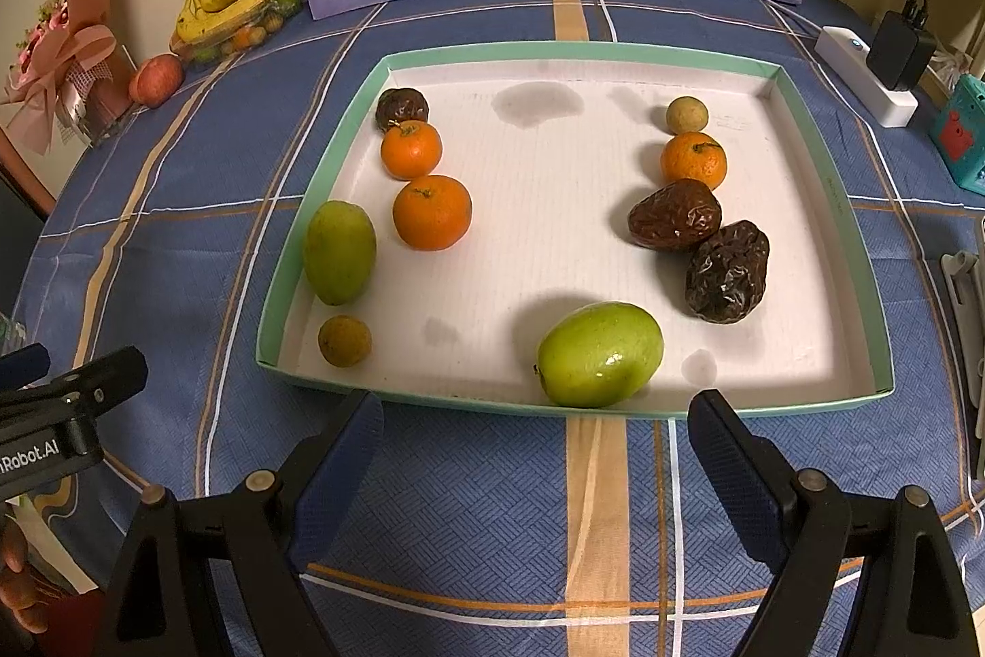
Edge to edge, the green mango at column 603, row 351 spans 48 millimetres.
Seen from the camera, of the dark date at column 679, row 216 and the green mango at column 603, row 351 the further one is the dark date.
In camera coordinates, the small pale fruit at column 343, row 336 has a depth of 172 millimetres.
